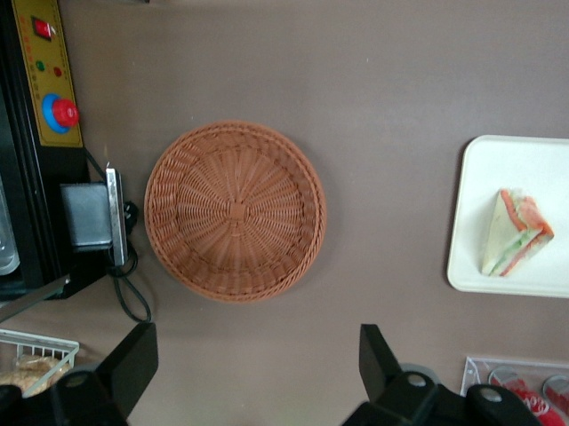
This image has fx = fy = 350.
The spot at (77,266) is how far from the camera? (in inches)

21.5 inches

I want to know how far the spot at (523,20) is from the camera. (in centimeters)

52.8 centimeters

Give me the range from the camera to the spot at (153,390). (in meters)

0.674 meters

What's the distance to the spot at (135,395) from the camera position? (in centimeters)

12.6 centimeters

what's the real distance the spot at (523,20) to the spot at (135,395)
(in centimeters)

68.7 centimeters

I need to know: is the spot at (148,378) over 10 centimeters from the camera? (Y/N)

Y

